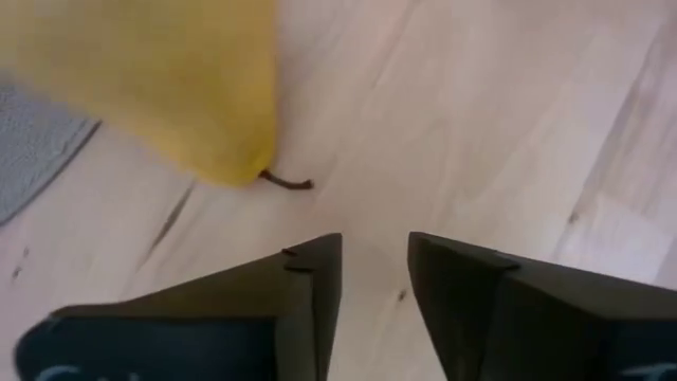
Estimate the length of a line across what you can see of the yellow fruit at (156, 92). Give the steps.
True size ≈ 8.0 cm
Opposite edges: (48, 92), (274, 92)
Size in the image = 274 − 48 = 226 px
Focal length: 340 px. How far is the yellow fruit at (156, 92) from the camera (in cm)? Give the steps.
Distance from the camera = focal length × true size / size in the image = 340 × 8.0 / 226 = 12.0 cm
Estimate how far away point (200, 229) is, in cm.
12.8
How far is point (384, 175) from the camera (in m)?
0.14
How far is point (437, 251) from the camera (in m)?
0.08
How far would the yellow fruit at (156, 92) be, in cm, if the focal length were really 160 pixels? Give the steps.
Distance from the camera = focal length × true size / size in the image = 160 × 8.0 / 226 = 5.7 cm
